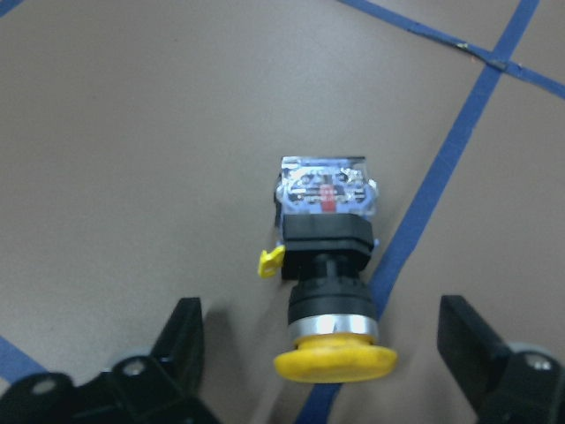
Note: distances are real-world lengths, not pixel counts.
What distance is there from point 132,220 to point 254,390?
83 millimetres

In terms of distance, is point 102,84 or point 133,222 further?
point 102,84

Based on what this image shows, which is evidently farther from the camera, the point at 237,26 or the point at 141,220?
the point at 237,26

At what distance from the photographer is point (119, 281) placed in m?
0.159

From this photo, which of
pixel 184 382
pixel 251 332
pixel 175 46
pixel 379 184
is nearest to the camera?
pixel 184 382

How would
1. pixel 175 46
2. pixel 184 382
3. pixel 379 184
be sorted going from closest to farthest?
pixel 184 382, pixel 379 184, pixel 175 46

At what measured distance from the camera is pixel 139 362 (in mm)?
106

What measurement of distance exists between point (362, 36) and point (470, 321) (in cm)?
16.3

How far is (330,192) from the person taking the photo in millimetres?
150

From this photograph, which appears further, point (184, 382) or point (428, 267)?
point (428, 267)

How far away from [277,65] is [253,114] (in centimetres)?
3.4

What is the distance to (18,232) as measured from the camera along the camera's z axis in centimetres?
16.6

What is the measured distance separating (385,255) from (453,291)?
2.9 cm

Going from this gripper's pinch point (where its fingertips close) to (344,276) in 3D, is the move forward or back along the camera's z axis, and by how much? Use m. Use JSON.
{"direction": "back", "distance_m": 0.021}

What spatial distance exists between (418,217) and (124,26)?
181 mm

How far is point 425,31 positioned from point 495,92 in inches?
2.05

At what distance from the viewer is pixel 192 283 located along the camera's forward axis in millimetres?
160

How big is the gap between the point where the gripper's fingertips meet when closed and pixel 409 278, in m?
0.038

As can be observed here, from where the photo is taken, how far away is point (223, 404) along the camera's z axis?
14.1 cm

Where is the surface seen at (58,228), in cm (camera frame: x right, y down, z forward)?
(-9.4, 0.7, 16.7)

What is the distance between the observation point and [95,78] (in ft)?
0.667

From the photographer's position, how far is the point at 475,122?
7.96 inches

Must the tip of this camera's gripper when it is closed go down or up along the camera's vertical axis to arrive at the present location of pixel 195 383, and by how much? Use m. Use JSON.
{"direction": "down", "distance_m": 0.020}

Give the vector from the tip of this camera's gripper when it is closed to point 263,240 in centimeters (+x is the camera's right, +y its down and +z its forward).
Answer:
(-2.2, -2.6, 1.0)

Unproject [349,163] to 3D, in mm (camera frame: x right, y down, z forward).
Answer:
(22, -18, 156)

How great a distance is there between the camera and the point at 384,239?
17.2 centimetres

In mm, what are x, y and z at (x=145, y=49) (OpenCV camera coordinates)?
(-75, -84, 213)
